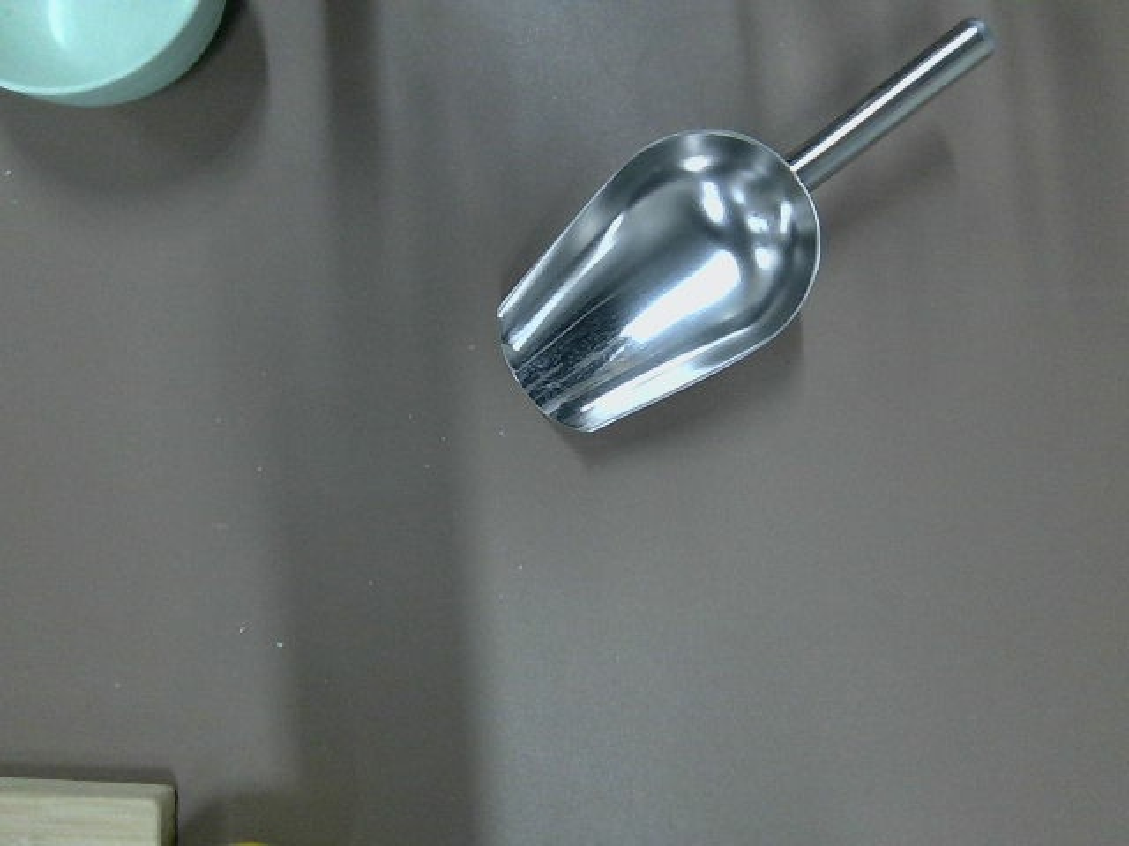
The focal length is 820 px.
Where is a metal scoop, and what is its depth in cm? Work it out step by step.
Position in the image: (683, 265)
Opposite edges: (680, 134), (816, 270)
Size in pixels = sqrt((816 - 680)^2 + (270 - 134)^2) = 192 px
Physical size: about 8.1 cm
Depth = focal length * physical size / size in pixels = 820 * 8.1 / 192 = 34.6 cm
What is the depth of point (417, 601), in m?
0.380
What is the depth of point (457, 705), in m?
0.377
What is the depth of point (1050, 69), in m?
0.379
